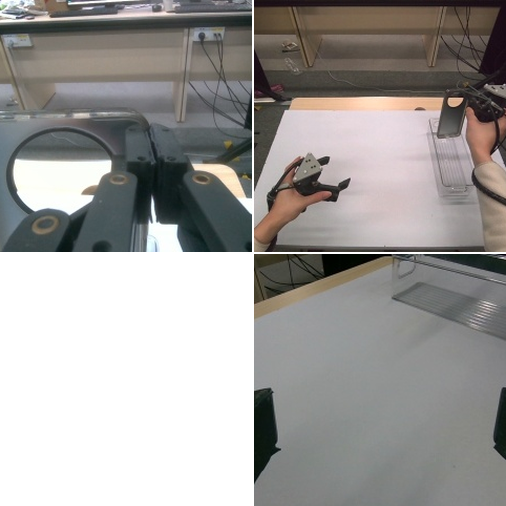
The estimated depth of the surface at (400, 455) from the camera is 21.6 centimeters.
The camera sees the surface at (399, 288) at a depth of 42.7 centimeters.
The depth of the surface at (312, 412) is 24.8 centimeters.
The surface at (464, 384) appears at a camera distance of 28.5 centimeters.
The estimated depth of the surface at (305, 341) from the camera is 34.0 centimeters.
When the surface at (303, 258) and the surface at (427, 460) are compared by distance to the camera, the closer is the surface at (427, 460).
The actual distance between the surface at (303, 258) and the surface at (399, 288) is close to 161.1 centimeters.
